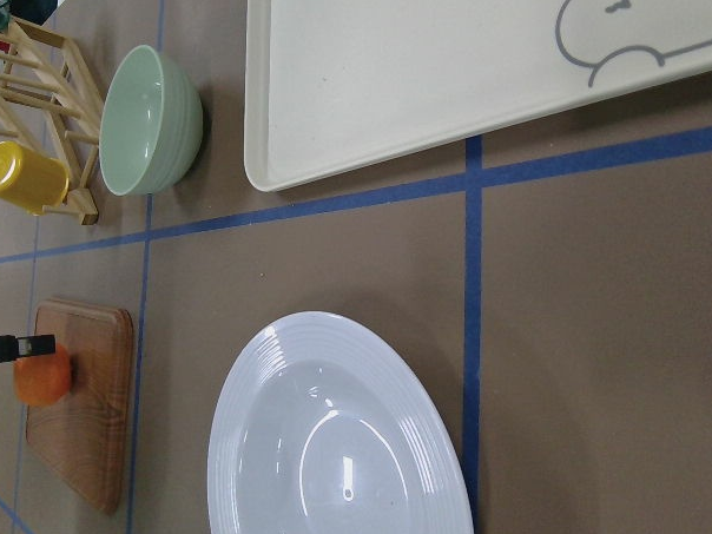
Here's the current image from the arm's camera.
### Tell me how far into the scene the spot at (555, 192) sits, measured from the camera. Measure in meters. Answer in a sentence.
The spot at (555, 192) sits 0.256 meters from the camera.

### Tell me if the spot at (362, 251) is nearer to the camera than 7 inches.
no

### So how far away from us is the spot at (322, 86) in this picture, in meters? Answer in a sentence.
From the lens, the spot at (322, 86) is about 0.380 meters away.

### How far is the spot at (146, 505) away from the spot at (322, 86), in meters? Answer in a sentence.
As the crow flies, the spot at (146, 505) to the spot at (322, 86) is 0.425 meters.

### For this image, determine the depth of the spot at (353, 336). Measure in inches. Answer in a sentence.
Relative to the camera, the spot at (353, 336) sits at a depth of 11.8 inches.

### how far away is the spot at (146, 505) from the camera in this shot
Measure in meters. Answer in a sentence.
The spot at (146, 505) lies at roughly 0.528 meters from the camera.

